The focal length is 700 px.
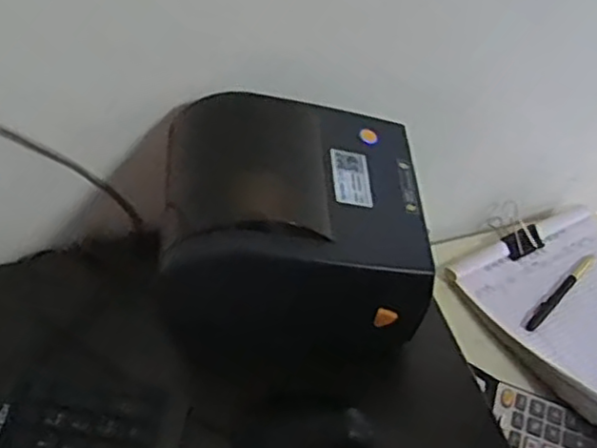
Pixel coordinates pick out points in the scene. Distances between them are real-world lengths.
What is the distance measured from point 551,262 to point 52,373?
0.58m

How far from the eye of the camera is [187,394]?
1.914 feet

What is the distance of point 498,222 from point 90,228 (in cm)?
50.0

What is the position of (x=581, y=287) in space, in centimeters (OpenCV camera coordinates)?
(33.3, 7.5, 81.5)

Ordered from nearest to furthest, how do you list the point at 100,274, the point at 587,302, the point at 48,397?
the point at 48,397 < the point at 100,274 < the point at 587,302

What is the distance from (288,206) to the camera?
58.0cm

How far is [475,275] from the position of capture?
2.707 feet

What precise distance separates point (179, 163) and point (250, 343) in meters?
0.16

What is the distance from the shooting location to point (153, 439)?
555 mm

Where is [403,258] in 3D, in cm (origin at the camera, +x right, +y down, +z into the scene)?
(7.9, 2.6, 52.6)

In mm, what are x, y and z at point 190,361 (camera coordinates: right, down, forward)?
(-90, 116, 595)

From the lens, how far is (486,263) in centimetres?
83.6

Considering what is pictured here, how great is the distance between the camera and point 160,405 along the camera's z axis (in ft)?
1.89

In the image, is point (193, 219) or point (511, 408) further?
point (511, 408)

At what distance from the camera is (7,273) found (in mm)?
648

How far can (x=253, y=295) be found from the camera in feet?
1.99

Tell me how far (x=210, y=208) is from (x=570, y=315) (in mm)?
450

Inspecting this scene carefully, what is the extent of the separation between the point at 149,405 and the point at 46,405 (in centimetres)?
8.0

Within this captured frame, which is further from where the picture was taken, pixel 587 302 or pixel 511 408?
pixel 587 302

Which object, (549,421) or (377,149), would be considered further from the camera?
(549,421)

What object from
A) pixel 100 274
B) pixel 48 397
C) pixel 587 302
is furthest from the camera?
pixel 587 302

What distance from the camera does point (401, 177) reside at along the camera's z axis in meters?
0.58

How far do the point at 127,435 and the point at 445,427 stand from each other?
255 millimetres
